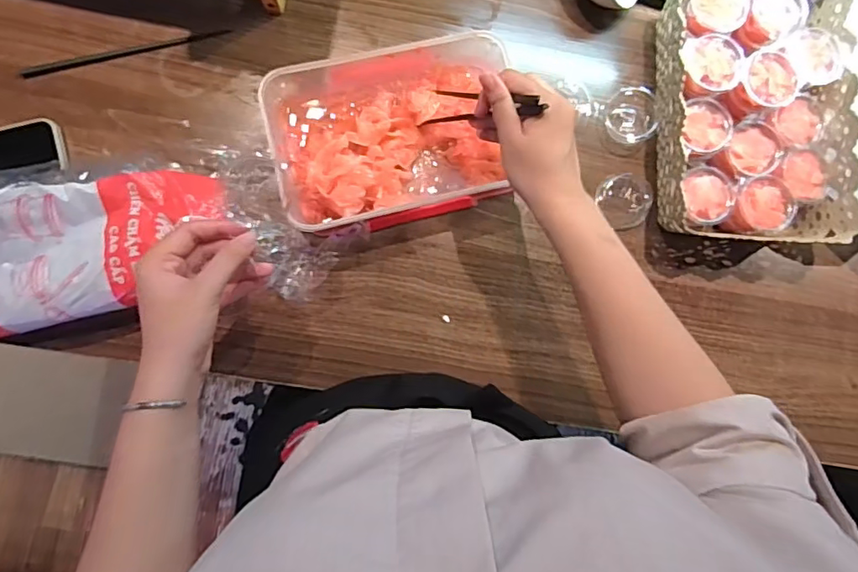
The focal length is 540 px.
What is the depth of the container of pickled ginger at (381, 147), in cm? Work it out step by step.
Edge pixels: (261, 114), (507, 66)
True size: about 26.5 cm
Apparent size = sqrt((507 - 261)^2 + (114 - 66)^2) = 251 px
Depth = focal length * true size / apparent size = 540 * 26.5 / 251 = 57.0 cm
